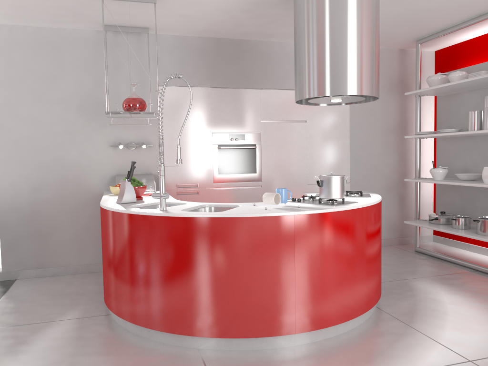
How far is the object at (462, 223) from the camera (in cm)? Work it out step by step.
Opposite edges: (452, 222), (470, 222)
Real size ≈ 20.1 cm
Apparent size = 470 - 452 = 18 px
Focal length ≈ 420 px
Depth = focal length · real size / apparent size = 420 · 20.1 / 18 = 469.0 cm
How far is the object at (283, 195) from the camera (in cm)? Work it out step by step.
Opposite edges: (275, 192), (291, 192)
Real size ≈ 10.9 cm
Apparent size = 291 - 275 = 16 px
Depth = focal length · real size / apparent size = 420 · 10.9 / 16 = 286.1 cm
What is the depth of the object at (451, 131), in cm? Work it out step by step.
Opposite edges: (436, 130), (462, 129)
Real size ≈ 27.4 cm
Apparent size = √((462 - 436)² + (130 - 129)²) = 26 px
Depth = focal length · real size / apparent size = 420 · 27.4 / 26 = 442.6 cm
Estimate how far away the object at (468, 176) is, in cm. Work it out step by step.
Opposite edges: (455, 175), (481, 175)
Real size ≈ 28.5 cm
Apparent size = 481 - 455 = 26 px
Depth = focal length · real size / apparent size = 420 · 28.5 / 26 = 460.4 cm
